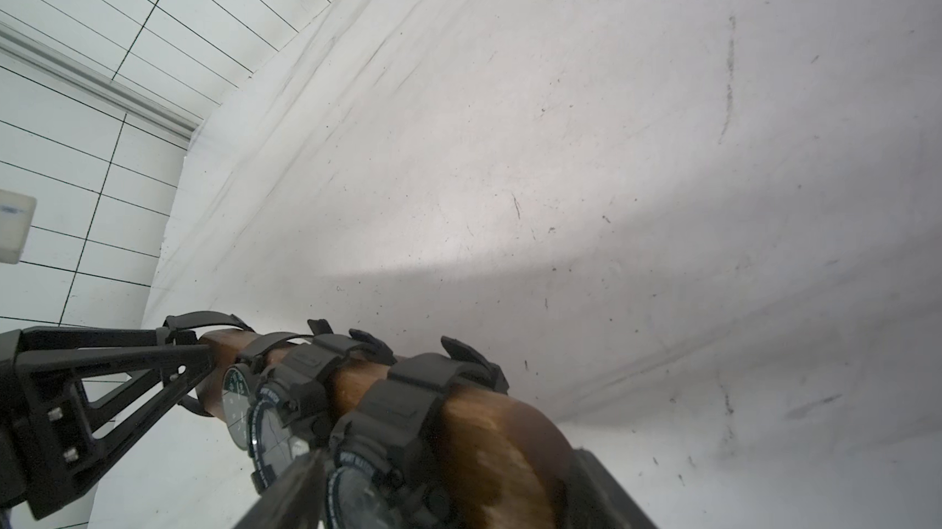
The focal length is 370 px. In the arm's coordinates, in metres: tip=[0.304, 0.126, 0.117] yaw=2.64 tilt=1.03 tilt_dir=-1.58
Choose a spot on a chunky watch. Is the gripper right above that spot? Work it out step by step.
Chunky watch: pixel (382, 502)
Spot straight below the gripper: (465, 470)
Error right in the picture: about -0.021 m
Error up in the picture: about -0.008 m
Picture right, in the arm's axes = (cos(yaw), sin(yaw)) = (cos(2.64), sin(2.64)) = (-0.877, 0.481)
Picture up, in the arm's axes = (-sin(yaw), cos(yaw)) = (-0.481, -0.877)
Move = error right * picture right + error up * picture up = -0.021 * (-0.877, 0.481) + (-0.008) * (-0.481, -0.877) = (0.022, -0.003) m
Goal = tip + move = (0.304, 0.126) + (0.022, -0.003) = (0.326, 0.123) m
Length of the move = sqrt(0.022^2 + (-0.003)^2) = 0.022 m
Lined up (within 0.02 m)? 0.022 >= 0.02, so no
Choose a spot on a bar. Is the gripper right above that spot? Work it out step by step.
Bar: pixel (500, 475)
Spot straight below the gripper: (465, 470)
Error right in the picture: about 0.009 m
Error up in the picture: about -0.001 m
Picture right, in the arm's axes = (cos(yaw), sin(yaw)) = (cos(2.64), sin(2.64)) = (-0.877, 0.481)
Picture up, in the arm's axes = (-sin(yaw), cos(yaw)) = (-0.481, -0.877)
Move = error right * picture right + error up * picture up = 0.009 * (-0.877, 0.481) + (-0.001) * (-0.481, -0.877) = (-0.007, 0.005) m
Goal = tip + move = (0.304, 0.126) + (-0.007, 0.005) = (0.297, 0.131) m
Length of the move = sqrt((-0.007)^2 + 0.005^2) = 0.009 m
Lined up (within 0.02 m)? 0.009 < 0.02, so yes
